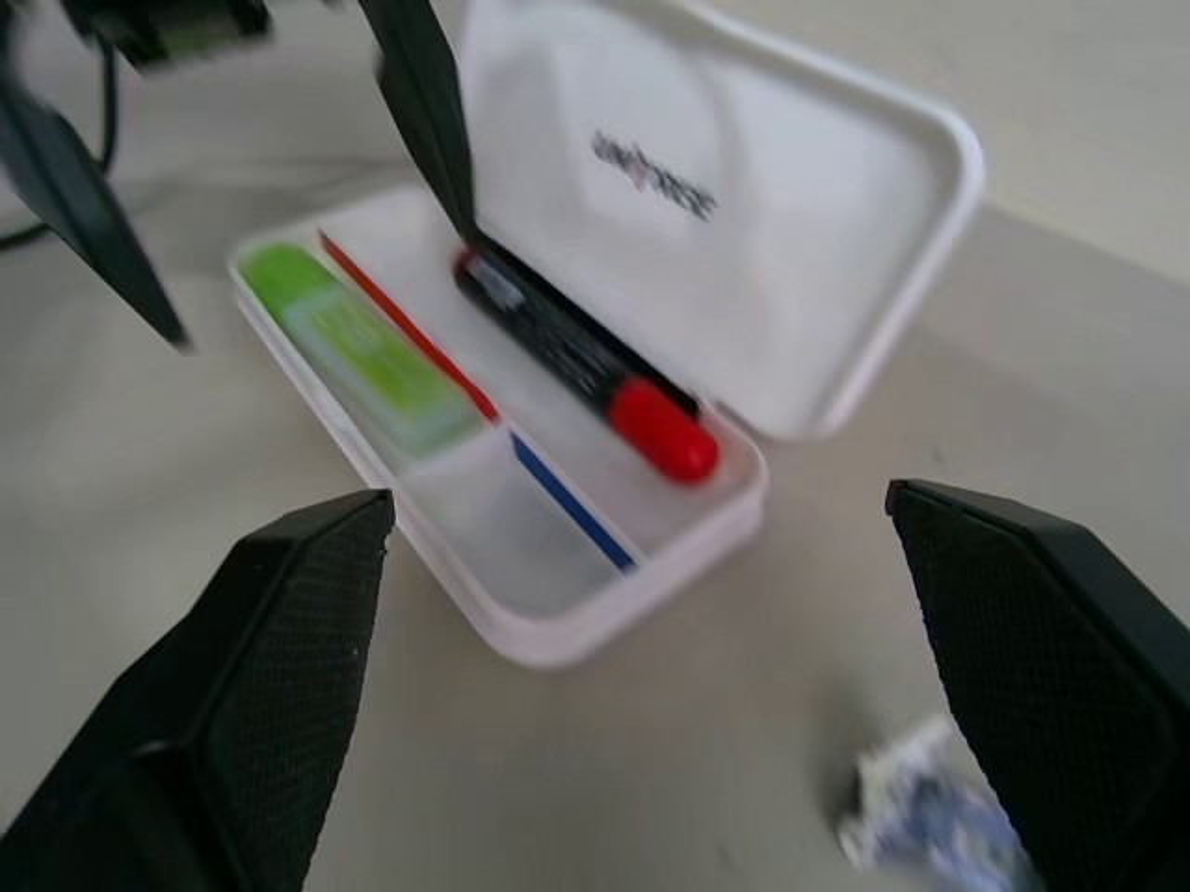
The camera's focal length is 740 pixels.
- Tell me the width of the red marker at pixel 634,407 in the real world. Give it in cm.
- 1.6 centimeters
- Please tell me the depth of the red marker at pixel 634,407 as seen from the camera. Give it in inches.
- 8.5 inches
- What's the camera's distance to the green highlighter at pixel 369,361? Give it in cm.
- 23.3 centimeters
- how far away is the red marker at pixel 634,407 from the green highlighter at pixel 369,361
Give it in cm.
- 8.6 centimeters
